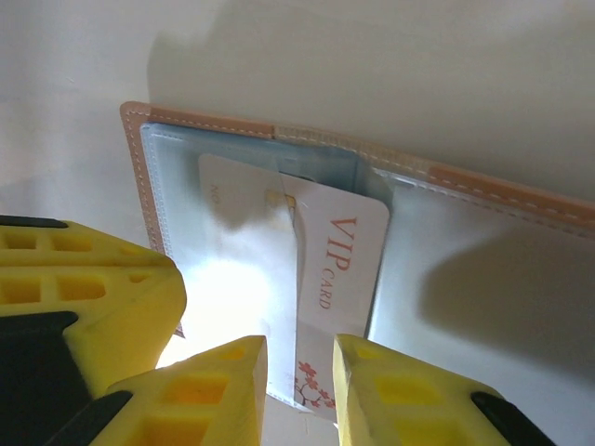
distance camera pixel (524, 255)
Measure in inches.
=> about 3.0in
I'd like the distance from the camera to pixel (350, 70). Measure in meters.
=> about 0.082m
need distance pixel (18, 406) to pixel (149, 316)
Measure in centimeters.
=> about 3.0cm
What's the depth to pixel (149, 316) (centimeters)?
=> about 9.3cm
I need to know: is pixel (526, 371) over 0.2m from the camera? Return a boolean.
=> false
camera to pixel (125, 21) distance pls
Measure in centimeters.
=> about 11.0cm
